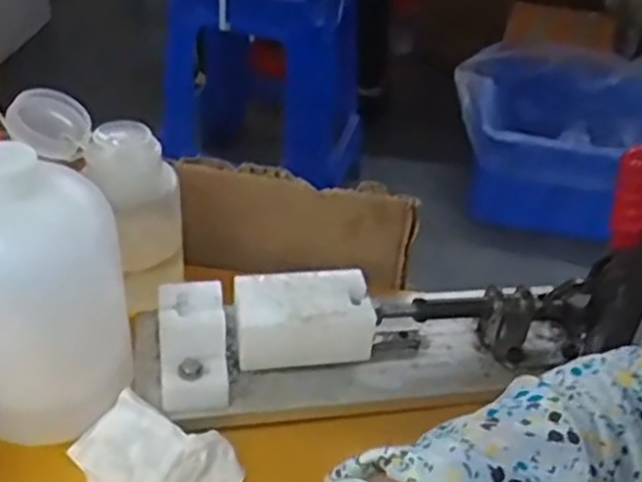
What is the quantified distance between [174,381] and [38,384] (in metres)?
0.06

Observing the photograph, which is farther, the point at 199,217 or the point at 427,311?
the point at 199,217

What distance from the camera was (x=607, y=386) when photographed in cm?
32.8

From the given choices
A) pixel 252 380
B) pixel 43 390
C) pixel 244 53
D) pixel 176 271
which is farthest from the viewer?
pixel 244 53

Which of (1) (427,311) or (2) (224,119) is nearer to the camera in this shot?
(1) (427,311)

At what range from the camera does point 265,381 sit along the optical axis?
0.41 metres

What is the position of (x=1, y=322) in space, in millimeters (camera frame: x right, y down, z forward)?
(-136, 35, 338)

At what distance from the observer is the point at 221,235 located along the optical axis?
51.3 cm

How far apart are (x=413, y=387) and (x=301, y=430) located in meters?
0.07

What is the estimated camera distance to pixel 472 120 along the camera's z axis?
5.436 ft

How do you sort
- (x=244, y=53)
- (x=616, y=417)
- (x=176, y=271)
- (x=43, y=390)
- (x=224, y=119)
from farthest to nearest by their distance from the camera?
1. (x=224, y=119)
2. (x=244, y=53)
3. (x=176, y=271)
4. (x=43, y=390)
5. (x=616, y=417)

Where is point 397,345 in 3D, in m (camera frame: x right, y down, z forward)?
(0.044, 0.059, 0.437)

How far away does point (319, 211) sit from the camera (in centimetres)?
49.4

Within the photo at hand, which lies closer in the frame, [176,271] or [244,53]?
[176,271]

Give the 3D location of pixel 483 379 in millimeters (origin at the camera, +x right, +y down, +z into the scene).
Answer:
(90, 77, 425)

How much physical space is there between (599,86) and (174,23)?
920 mm

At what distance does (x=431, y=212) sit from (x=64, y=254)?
1397 mm

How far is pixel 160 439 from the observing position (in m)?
0.38

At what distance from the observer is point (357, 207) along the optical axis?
0.49 meters

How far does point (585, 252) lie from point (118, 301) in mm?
1457

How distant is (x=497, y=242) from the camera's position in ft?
5.61

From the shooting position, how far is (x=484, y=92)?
166.4 centimetres

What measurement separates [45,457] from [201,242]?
0.576ft
